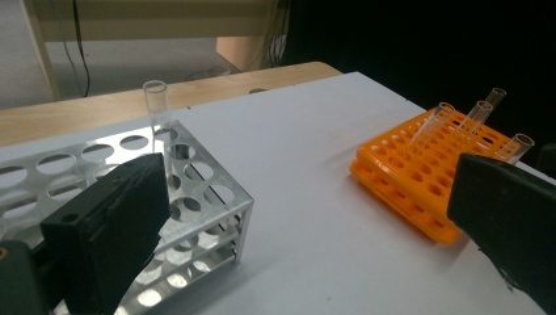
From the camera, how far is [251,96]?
0.440 meters

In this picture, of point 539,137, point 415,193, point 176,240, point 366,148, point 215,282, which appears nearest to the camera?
point 176,240

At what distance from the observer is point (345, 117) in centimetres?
45.0

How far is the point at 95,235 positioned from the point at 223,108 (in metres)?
0.353

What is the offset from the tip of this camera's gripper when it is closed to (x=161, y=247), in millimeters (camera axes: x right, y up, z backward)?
(-69, -44, -33)

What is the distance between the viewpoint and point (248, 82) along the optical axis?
0.520m

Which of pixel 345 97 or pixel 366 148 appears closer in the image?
pixel 366 148

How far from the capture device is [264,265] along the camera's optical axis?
0.756ft

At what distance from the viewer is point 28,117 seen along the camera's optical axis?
13.18 inches

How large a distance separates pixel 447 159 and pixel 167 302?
31.3 centimetres

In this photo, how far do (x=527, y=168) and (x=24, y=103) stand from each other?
6.237 feet

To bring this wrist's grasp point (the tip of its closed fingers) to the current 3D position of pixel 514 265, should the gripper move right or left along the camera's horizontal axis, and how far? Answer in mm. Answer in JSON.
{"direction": "right", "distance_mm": 50}

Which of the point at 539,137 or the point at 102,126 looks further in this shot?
the point at 539,137

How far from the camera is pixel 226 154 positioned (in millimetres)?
326

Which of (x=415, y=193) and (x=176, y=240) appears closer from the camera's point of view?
(x=176, y=240)

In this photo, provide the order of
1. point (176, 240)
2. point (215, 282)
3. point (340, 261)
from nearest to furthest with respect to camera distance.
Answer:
point (176, 240) < point (215, 282) < point (340, 261)

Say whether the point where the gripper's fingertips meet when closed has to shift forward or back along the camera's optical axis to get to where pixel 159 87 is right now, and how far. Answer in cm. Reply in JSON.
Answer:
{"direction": "forward", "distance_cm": 7.8}

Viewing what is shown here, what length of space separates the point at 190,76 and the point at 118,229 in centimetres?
198.7

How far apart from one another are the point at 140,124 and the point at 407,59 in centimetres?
107.9

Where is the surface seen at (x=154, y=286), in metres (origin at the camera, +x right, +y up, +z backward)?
(-0.080, -0.083, -0.182)

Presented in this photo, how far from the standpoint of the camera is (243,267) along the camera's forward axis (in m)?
0.226

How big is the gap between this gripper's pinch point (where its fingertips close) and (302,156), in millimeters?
240

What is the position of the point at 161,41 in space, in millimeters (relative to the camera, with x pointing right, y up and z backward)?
(-917, 920, -2245)

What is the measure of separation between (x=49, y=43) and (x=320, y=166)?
6.007 ft

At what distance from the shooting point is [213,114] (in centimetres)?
38.0

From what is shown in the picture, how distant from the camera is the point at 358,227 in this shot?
0.282 meters

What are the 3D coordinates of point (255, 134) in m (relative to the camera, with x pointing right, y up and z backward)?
(-0.029, 0.029, -0.365)
